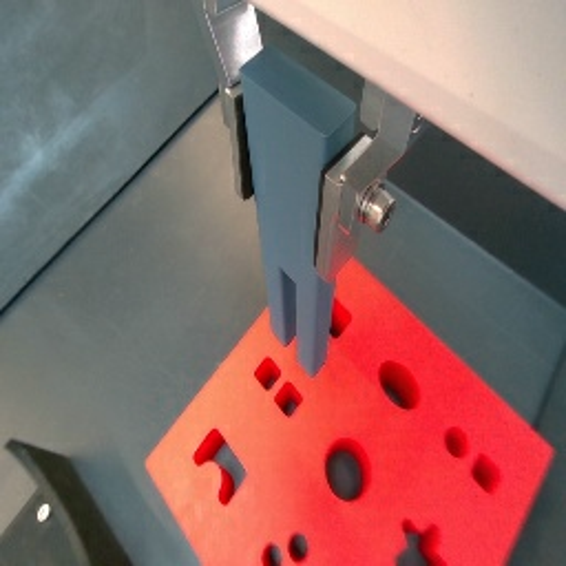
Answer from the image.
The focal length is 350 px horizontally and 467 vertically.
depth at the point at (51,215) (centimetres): 42
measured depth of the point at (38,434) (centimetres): 35
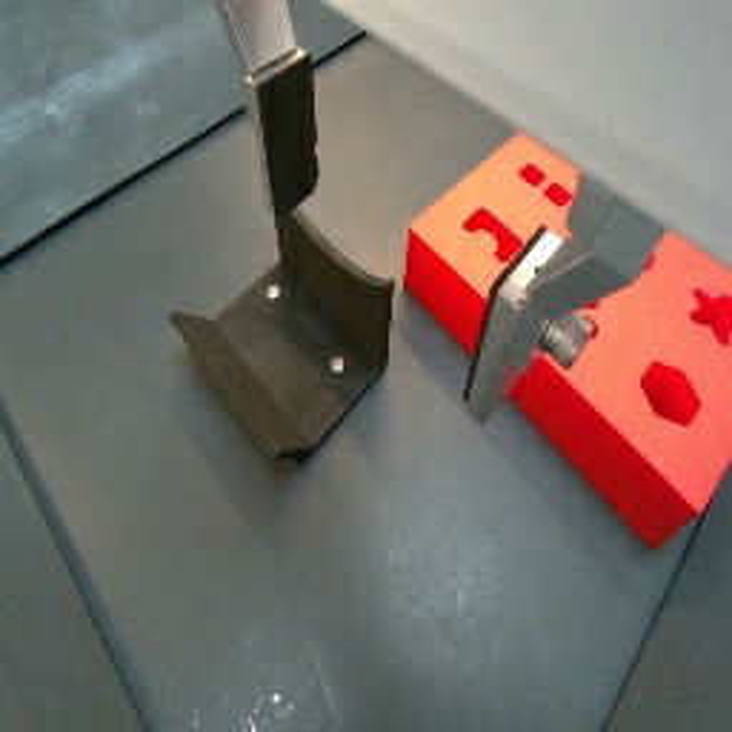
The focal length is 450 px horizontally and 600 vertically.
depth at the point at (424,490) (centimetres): 30
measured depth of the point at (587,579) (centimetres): 28
